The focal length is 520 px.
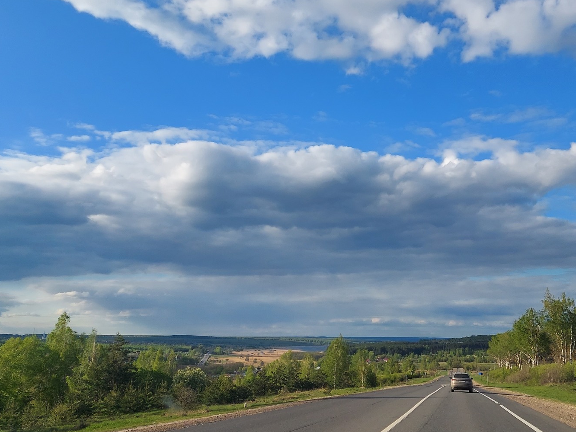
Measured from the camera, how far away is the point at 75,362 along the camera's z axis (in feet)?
223

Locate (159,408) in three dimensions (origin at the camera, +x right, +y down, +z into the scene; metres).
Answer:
(-9.78, 14.93, 42.26)

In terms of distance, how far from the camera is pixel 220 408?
30.8m

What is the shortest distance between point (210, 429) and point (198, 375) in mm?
67895

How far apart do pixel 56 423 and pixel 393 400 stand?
735 inches

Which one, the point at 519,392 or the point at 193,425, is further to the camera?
the point at 519,392

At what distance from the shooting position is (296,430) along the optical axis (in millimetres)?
14512

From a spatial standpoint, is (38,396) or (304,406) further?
(38,396)

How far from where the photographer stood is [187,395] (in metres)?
33.2

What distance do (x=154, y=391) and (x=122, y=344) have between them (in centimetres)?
1845

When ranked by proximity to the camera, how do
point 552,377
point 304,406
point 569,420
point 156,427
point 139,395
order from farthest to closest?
point 552,377, point 139,395, point 304,406, point 569,420, point 156,427

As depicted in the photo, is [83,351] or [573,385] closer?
[573,385]

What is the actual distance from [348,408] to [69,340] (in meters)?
53.9

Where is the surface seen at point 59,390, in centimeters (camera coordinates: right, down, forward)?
(-2559, 1988, 6316)

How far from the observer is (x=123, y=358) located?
218 ft

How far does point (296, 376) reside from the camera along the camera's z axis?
74236 millimetres

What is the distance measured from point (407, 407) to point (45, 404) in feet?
118

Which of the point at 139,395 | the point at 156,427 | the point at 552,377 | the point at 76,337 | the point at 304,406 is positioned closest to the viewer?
the point at 156,427

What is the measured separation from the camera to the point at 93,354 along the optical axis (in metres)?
73.7

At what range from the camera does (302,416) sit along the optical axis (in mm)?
19052

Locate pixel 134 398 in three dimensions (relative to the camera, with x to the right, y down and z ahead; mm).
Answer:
(-11397, 13805, 41411)

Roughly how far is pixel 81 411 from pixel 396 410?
23.4m

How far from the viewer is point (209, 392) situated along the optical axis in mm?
48878
